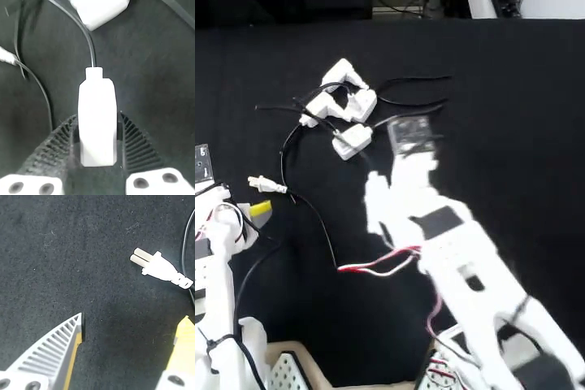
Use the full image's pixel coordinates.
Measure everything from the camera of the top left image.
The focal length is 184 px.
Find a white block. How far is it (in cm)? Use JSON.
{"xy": [97, 122], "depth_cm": 11.5}
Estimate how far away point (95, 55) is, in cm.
19.5
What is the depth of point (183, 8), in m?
0.181
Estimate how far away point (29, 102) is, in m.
0.207
